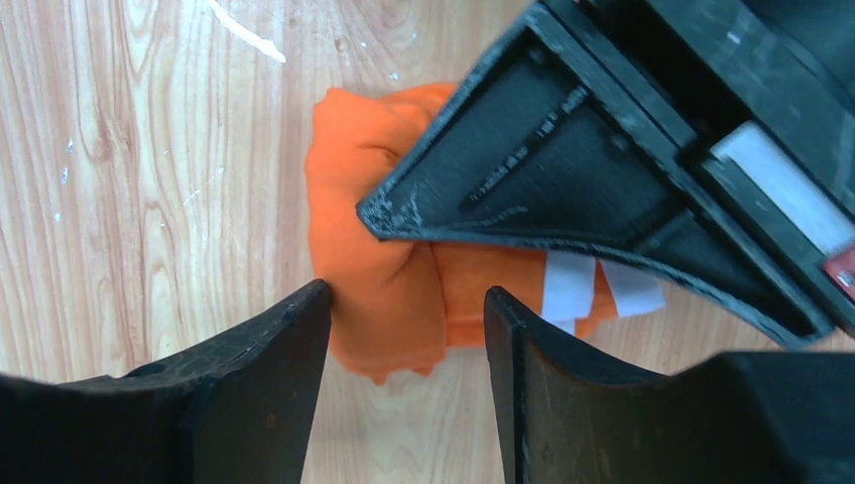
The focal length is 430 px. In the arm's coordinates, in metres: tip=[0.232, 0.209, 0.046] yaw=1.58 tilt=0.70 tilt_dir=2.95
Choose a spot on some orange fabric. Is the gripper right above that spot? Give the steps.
Orange fabric: at (410, 286)
Spot straight below the gripper: (405, 291)
Error right in the image ≈ 0.002 m
Error up in the image ≈ 0.001 m
Image right, in the arm's axes = (cos(yaw), sin(yaw)) = (cos(1.58), sin(1.58)) = (-0.009, 1.000)
Image up, in the arm's axes = (-sin(yaw), cos(yaw)) = (-1.000, -0.009)
Move = error right × image right + error up × image up = 0.002 × (-0.009, 1.000) + 0.001 × (-1.000, -0.009) = (-0.001, 0.002) m
New position = tip + move = (0.232, 0.209) + (-0.001, 0.002) = (0.231, 0.211) m
Length of the move = √((-0.001)² + 0.002²) = 0.002 m
Lined up (within 0.02 m)? 0.002 < 0.02, so yes
